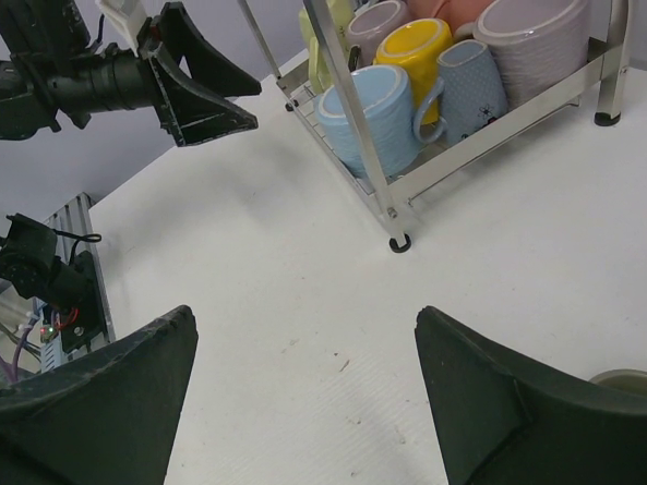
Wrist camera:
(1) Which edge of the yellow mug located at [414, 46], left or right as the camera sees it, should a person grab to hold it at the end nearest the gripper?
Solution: Left
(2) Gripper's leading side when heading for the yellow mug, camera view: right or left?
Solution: Right
